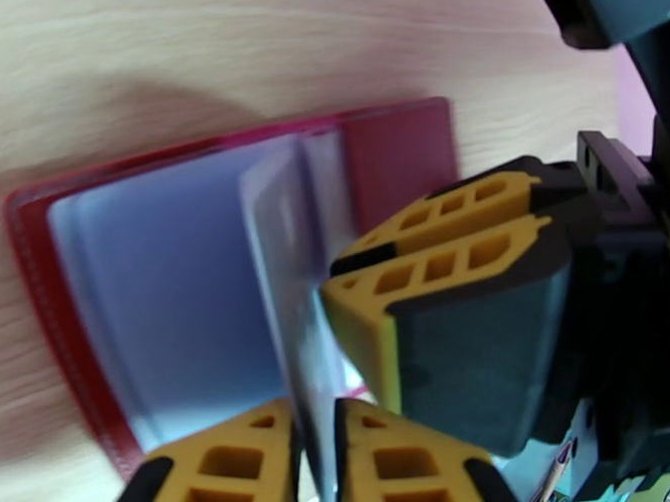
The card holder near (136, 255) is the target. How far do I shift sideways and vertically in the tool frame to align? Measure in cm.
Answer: Left by 4.4 centimetres; up by 3.0 centimetres
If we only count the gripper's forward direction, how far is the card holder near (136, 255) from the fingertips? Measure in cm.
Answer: 2.1 centimetres
